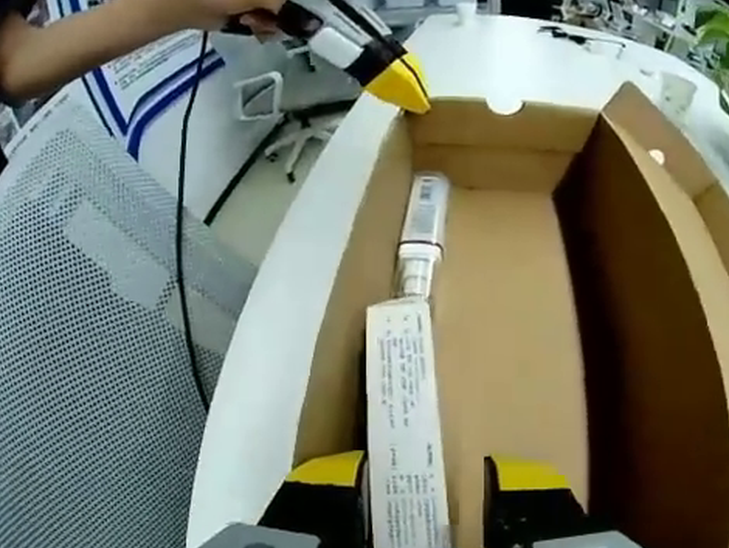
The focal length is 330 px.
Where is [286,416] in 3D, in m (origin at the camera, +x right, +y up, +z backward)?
(-0.051, -0.086, -0.186)

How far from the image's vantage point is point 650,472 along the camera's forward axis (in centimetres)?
8.5

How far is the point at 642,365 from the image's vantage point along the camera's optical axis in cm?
11.6

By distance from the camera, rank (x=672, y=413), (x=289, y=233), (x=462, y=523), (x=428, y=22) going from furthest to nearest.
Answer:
(x=428, y=22) → (x=289, y=233) → (x=462, y=523) → (x=672, y=413)

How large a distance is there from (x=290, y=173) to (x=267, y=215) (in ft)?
0.935

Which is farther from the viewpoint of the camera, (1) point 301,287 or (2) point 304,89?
(2) point 304,89

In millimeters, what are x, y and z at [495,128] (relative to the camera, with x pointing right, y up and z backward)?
(94, 114, -218)

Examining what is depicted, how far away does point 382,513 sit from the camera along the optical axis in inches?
3.62

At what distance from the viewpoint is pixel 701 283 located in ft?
0.294

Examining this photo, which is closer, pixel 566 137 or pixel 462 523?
pixel 462 523

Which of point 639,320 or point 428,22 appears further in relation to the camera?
point 428,22

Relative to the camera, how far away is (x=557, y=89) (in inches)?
15.78

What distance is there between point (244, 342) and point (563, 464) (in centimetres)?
22.2

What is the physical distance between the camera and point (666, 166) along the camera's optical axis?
185 millimetres

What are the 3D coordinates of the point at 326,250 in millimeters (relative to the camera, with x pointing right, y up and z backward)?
(-31, 19, -263)

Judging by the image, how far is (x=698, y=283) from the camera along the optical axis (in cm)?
8.8

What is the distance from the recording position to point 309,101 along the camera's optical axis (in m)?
1.438

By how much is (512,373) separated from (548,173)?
170mm

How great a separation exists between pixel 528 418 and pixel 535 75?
0.567 meters

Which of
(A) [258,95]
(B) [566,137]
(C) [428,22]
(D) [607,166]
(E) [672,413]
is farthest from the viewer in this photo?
(A) [258,95]

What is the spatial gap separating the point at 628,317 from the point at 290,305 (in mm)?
222

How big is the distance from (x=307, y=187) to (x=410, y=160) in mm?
124

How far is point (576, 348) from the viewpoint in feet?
0.544
